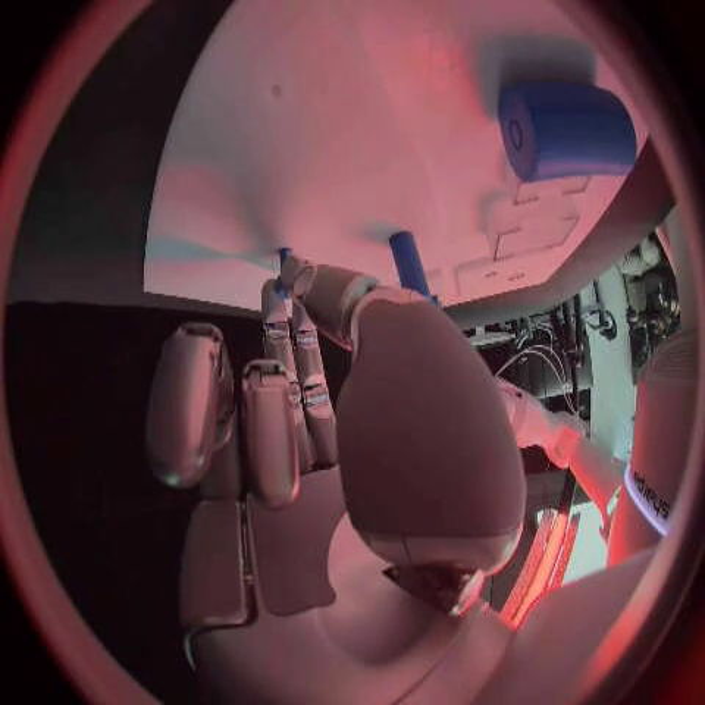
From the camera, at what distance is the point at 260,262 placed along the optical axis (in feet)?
0.442

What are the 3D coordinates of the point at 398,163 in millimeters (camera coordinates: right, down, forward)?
(24, -71, 77)

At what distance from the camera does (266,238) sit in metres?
0.111

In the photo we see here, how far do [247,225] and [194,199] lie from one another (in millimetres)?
33

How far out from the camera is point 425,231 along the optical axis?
12.7cm

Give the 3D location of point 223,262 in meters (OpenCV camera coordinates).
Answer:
(-0.091, -0.052, 0.124)

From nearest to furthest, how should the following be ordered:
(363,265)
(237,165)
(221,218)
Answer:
(237,165), (221,218), (363,265)

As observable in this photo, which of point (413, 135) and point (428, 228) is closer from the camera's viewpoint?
point (413, 135)

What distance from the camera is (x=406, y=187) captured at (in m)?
0.090

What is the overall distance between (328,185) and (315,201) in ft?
0.037

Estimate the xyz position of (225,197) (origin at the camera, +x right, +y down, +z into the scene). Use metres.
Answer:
(-0.059, -0.059, 0.074)

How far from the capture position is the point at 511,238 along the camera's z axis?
0.333ft

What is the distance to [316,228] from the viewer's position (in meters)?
0.111

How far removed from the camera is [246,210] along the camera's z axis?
8.6cm

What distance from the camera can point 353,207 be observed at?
10.0 cm

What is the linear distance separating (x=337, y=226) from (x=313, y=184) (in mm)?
33

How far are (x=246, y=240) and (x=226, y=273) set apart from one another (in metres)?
0.049

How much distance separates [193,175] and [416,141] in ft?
0.322

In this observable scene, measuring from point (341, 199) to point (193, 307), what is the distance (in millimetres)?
208

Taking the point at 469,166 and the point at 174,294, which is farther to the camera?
the point at 174,294

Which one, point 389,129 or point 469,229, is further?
point 469,229

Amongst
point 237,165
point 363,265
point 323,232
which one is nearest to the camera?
point 237,165

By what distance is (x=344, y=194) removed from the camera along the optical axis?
0.090 m
